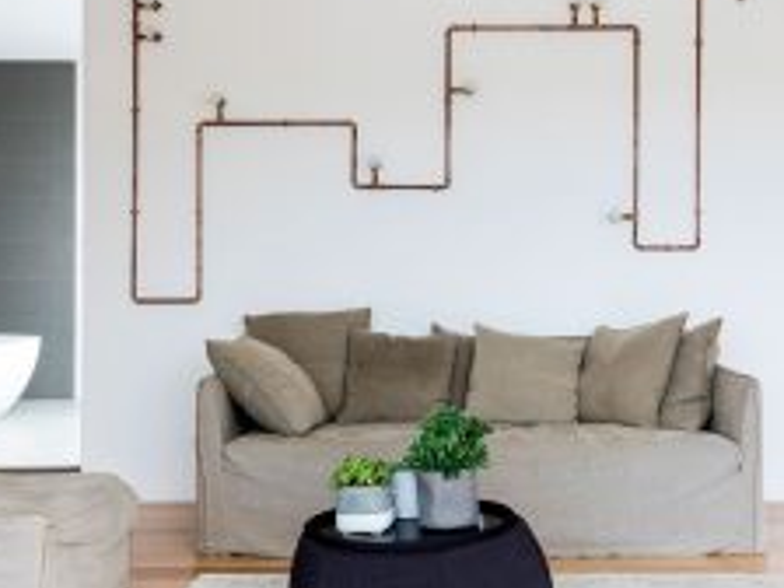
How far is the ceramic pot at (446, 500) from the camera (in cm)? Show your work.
Opposite edges: (419, 502), (479, 502)
Actual size ~ 16.4 cm
Apparent size = 479 - 419 = 60 px
Focal length ~ 1230 px
Distance = focal length * actual size / apparent size = 1230 * 16.4 / 60 = 336.2 cm
